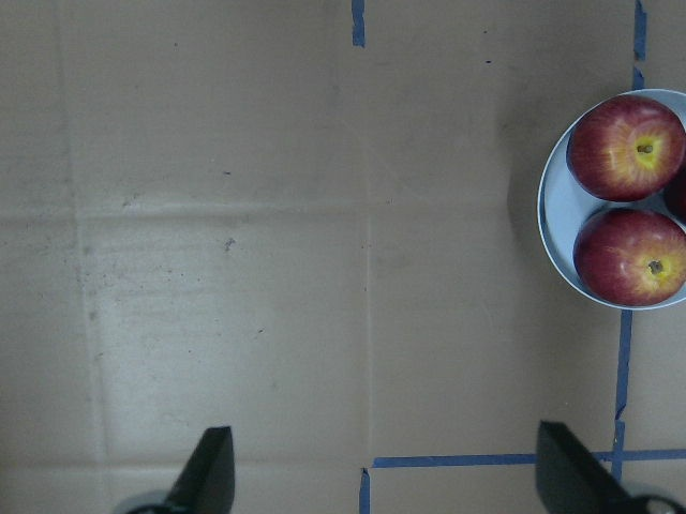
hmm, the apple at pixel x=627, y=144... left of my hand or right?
Right
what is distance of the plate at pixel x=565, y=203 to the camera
427 mm
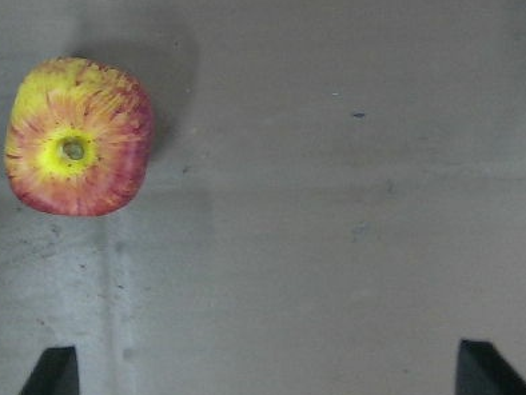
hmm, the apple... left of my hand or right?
Left
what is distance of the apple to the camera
251 mm
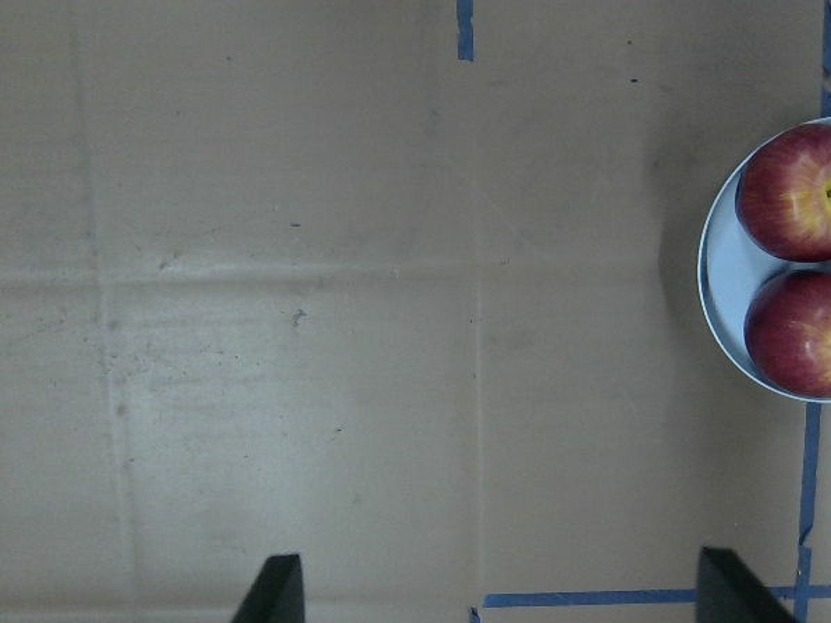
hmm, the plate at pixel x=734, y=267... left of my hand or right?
Right
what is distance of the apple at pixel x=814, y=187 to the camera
359 mm
